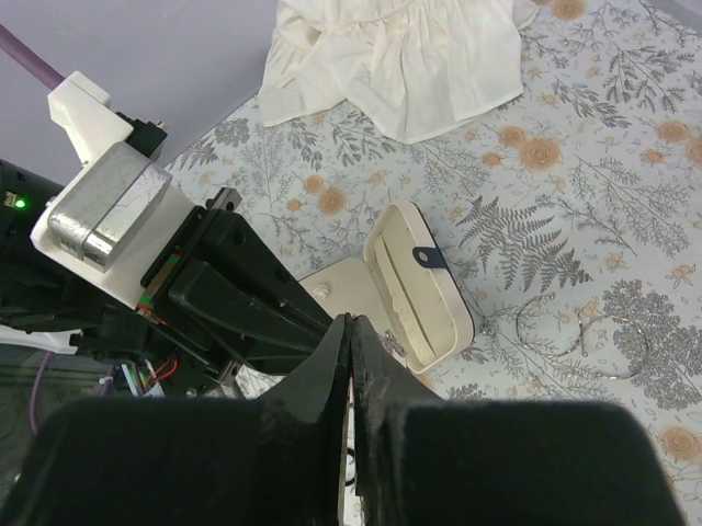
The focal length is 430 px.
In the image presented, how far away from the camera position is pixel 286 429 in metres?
0.04

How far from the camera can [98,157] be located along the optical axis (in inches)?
6.17

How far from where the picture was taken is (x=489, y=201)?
1.688 feet

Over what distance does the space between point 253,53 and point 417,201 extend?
37.6cm

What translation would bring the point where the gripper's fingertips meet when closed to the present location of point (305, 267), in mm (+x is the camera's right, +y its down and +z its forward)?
(-63, -19, 409)

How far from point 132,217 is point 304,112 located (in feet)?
1.68

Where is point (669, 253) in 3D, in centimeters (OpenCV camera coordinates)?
(32.9, -1.5, 44.3)

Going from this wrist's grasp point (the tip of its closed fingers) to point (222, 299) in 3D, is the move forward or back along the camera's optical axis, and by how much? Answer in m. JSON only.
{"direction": "forward", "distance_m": 0.055}

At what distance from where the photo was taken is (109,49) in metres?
0.56

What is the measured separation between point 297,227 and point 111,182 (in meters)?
0.42

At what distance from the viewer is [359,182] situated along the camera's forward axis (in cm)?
57.3

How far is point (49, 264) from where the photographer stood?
23.0cm

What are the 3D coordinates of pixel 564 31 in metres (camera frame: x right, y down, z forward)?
(0.273, -0.309, 0.553)

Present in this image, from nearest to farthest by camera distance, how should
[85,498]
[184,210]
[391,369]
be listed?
[85,498] → [391,369] → [184,210]

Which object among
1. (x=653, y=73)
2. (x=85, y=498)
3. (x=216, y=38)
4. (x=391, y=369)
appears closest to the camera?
(x=85, y=498)

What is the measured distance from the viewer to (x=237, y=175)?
63.6 cm

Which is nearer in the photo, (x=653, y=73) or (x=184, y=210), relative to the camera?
(x=184, y=210)

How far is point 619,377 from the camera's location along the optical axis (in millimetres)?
423

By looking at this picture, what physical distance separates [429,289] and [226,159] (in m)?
0.41

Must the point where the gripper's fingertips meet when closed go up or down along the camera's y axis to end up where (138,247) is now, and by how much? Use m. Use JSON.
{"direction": "up", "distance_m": 0.028}

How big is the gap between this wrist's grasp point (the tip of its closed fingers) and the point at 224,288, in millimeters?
84

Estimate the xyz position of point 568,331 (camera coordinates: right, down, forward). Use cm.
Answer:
(22.5, 6.7, 44.9)

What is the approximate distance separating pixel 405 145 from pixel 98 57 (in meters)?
0.42

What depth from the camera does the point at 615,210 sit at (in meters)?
0.47

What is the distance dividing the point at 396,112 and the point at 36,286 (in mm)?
449

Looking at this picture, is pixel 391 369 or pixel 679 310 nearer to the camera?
pixel 391 369

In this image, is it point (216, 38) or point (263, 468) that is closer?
point (263, 468)
